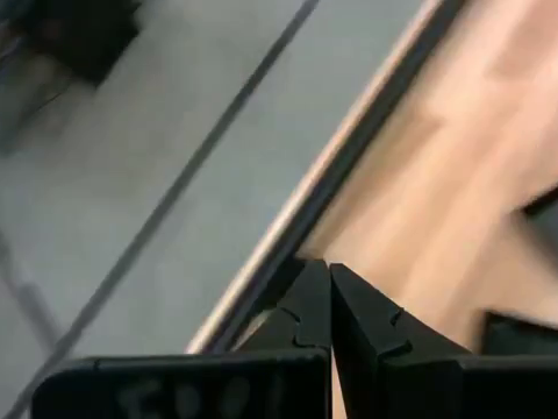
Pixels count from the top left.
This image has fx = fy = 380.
[request] Measure the spot at pixel x=271, y=157 to the spot at pixel x=248, y=57, straight line. In meters, please.
[reply] 0.57 m
[request] Okay, how far behind the spot at pixel x=235, y=203 does the spot at pixel x=248, y=57 sit? In meters, please.
[reply] 0.26 m
[request] distance the spot at pixel x=44, y=189 and the spot at pixel x=63, y=20
In meters, please.
[reply] 0.89 m
